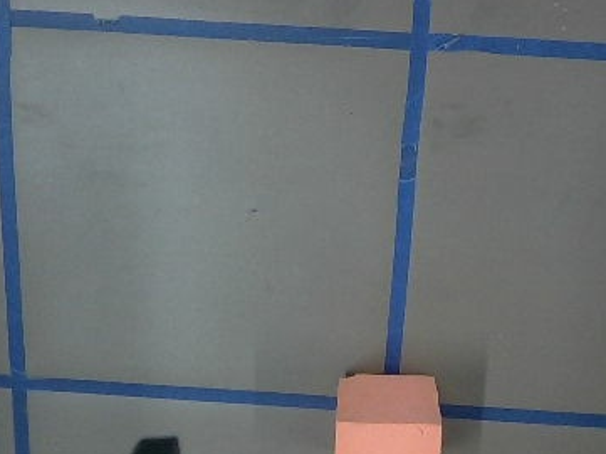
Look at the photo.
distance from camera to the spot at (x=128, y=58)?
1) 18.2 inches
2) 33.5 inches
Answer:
1
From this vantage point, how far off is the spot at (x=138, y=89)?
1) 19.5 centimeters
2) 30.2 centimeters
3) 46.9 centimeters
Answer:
3
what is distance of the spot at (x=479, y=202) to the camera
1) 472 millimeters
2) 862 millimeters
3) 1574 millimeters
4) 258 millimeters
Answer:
1
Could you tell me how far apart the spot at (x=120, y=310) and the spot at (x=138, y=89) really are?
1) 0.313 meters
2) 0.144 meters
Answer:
2
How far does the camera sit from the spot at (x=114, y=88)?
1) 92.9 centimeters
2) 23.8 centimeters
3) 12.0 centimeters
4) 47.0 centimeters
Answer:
4
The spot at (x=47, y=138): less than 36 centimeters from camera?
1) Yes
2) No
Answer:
2
